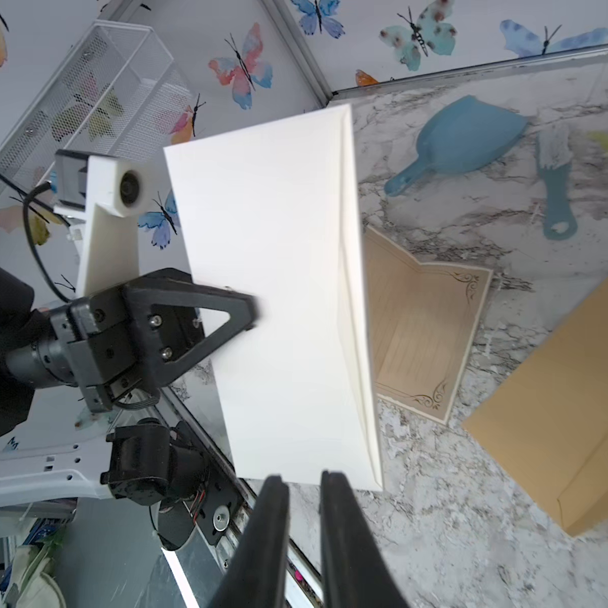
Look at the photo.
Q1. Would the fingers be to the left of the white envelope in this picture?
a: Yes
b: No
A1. b

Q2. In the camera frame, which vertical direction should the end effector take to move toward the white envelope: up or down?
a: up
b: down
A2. a

